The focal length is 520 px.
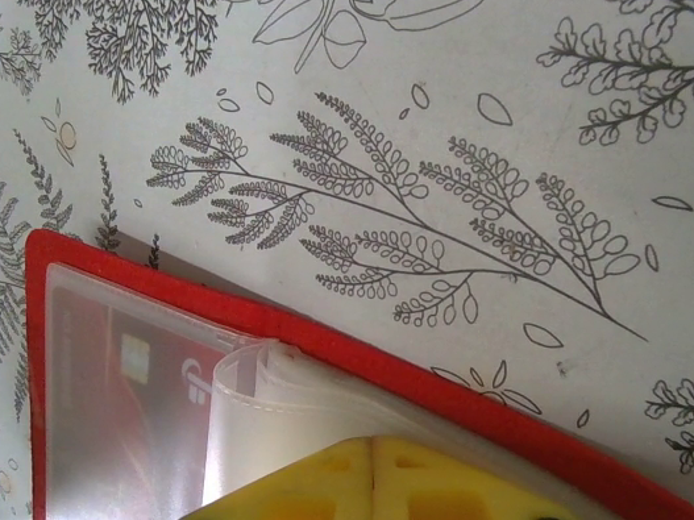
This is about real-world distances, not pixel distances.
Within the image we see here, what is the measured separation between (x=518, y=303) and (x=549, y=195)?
0.018 meters

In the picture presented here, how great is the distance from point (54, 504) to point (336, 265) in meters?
0.125

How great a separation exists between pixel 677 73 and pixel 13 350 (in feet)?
0.670

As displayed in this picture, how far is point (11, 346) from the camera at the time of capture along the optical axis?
181mm

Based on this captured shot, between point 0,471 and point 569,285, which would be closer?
point 569,285

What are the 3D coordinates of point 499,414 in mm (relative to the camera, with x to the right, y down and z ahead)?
(26, 26, 86)

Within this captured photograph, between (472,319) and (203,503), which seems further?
(203,503)

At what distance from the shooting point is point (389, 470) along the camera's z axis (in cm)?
7.6

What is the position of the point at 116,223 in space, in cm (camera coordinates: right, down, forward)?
(-6.1, -1.0, 13.8)

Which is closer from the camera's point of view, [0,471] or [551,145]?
[551,145]

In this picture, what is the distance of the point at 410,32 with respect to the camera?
0.284ft

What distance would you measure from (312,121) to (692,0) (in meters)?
0.063

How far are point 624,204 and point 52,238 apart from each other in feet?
0.445

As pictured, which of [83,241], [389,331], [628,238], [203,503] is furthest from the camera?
[83,241]

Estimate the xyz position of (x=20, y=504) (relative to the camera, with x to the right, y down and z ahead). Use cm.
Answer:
(-12.4, 9.3, 19.6)

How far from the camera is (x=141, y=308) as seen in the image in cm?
12.0

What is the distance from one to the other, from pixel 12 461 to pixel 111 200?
0.125 m

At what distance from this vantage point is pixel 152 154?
12.6 cm

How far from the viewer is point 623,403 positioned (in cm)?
7.6

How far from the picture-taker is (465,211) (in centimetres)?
8.6

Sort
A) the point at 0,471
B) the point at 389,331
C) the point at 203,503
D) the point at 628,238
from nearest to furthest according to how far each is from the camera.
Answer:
the point at 628,238 → the point at 389,331 → the point at 203,503 → the point at 0,471

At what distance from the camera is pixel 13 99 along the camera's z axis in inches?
6.18

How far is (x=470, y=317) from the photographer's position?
8.8 cm
